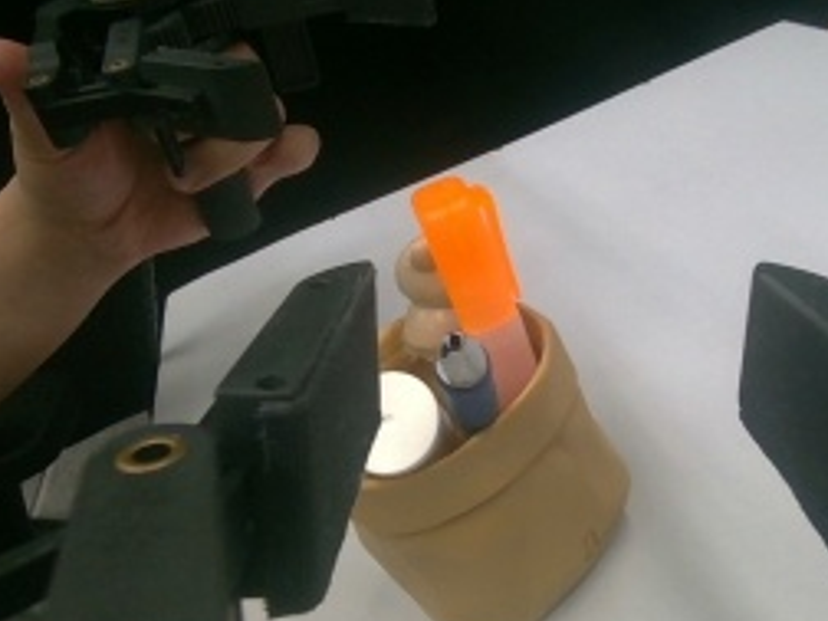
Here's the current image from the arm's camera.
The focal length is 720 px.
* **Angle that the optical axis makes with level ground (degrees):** 32
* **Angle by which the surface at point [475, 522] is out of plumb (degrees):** 3
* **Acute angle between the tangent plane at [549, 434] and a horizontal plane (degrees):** 87
